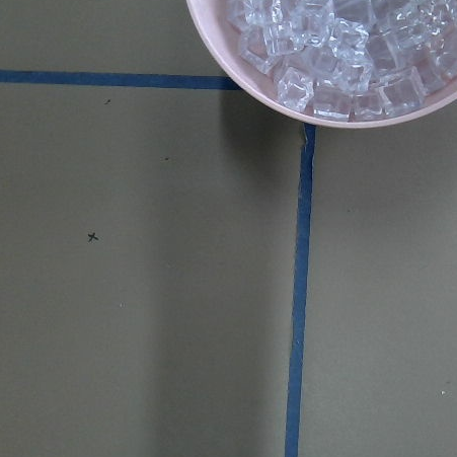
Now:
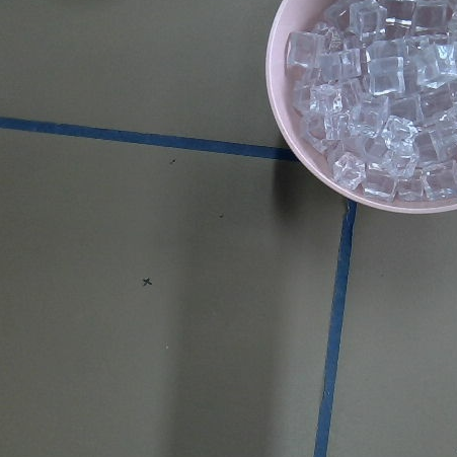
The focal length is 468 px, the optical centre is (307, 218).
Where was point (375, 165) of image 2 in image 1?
[327, 82]
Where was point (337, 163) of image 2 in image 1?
[281, 82]
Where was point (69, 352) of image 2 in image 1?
[17, 318]
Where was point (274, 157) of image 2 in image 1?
[220, 88]
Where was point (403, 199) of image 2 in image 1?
[360, 119]
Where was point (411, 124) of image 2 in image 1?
[362, 27]
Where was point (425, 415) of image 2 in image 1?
[404, 358]
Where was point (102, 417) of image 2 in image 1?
[60, 384]
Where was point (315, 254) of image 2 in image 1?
[273, 193]
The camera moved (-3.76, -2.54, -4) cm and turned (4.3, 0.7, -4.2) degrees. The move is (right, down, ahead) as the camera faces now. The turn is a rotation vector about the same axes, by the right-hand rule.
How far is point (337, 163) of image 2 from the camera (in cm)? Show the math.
In image 1: (281, 82)
Lens distortion: small
Without the rotation = (281, 82) rotated by (-4.3, -0.7, 4.2) degrees = (284, 118)
Disparity in x = 284 - 337 = -53 px
Pixels from centre = 284 - 307 = -23 px
Depth = (focal length × move right - pixels from centre × move ahead) / disparity = (468 × (-3.76) - (-23) × (-4)) / (-53) = (-1759.68 - 92) / (-53) = -1851.68 / (-53) = 34.9 cm
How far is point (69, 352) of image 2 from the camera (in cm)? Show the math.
In image 1: (17, 318)
Lens distortion: small
Without the rotation = (17, 318) rotated by (-4.3, -0.7, 4.2) degrees = (-4, 334)
Disparity in x = -4 - 69 = -73 px
Pixels from centre = -4 - 307 = -311 px
Depth = (focal length × move right - pixels from centre × move ahead) / disparity = (468 × (-3.76) - (-311) × (-4)) / (-73) = (-1759.68 - 1244) / (-73) = -3003.68 / (-73) = 41.1 cm
